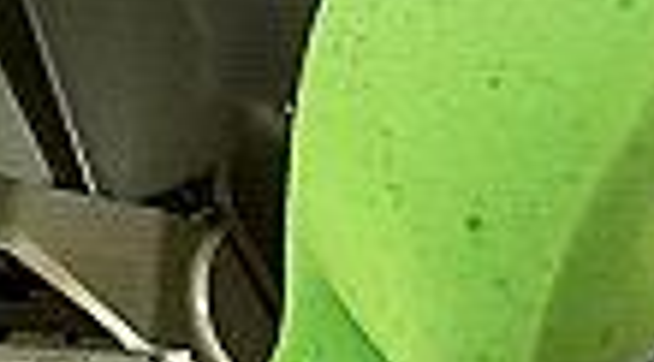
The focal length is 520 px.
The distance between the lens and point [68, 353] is 28.0 centimetres.
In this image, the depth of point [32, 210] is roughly 26.3 centimetres.
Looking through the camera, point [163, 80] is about 39.2 centimetres away.
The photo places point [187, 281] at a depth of 30.1 centimetres.
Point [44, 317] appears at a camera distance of 26.8 centimetres.
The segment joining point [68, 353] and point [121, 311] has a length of 3.6 centimetres.
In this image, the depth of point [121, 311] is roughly 27.6 centimetres.
